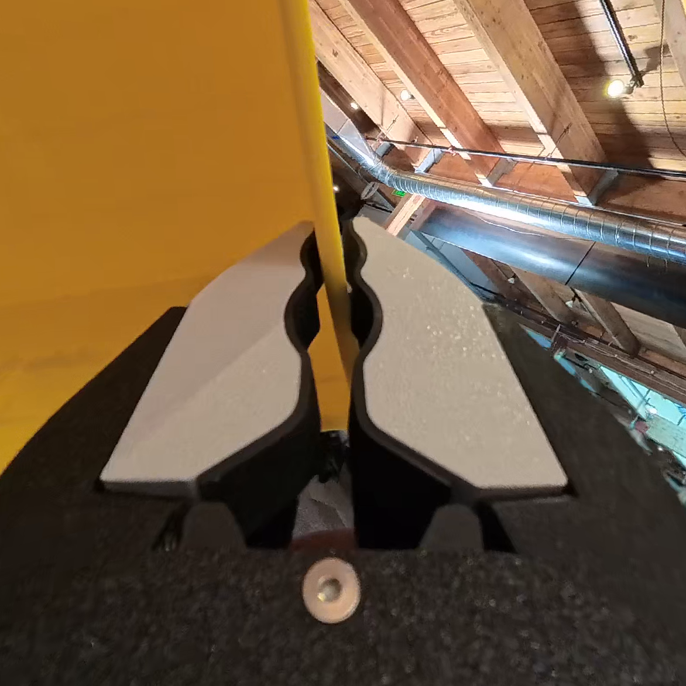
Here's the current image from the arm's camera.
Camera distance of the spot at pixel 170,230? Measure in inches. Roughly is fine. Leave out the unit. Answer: 8
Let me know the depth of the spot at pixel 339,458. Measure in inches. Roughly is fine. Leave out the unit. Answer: 132
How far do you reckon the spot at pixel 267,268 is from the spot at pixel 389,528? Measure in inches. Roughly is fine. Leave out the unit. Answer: 4
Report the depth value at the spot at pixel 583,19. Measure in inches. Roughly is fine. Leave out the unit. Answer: 111
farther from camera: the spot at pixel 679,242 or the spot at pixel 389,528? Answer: spot at pixel 679,242
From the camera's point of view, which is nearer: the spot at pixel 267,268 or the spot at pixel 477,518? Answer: spot at pixel 477,518
